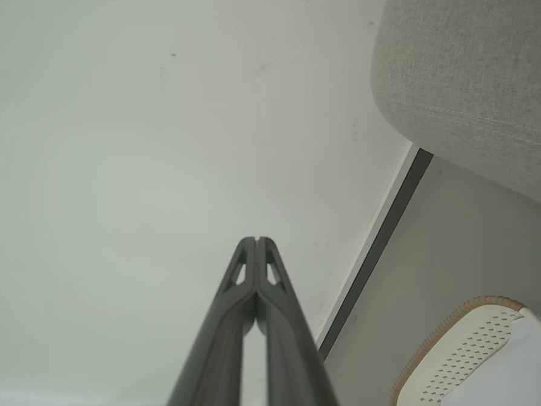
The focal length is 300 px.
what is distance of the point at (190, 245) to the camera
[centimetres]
Close to 71.6 centimetres.
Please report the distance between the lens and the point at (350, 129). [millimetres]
655 millimetres or so.
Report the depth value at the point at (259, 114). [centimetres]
I'd say 61.5 centimetres.
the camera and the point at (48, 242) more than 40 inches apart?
no
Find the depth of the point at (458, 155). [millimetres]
Estimated at 284 millimetres.
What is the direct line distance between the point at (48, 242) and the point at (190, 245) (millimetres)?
My estimate is 330 millimetres.
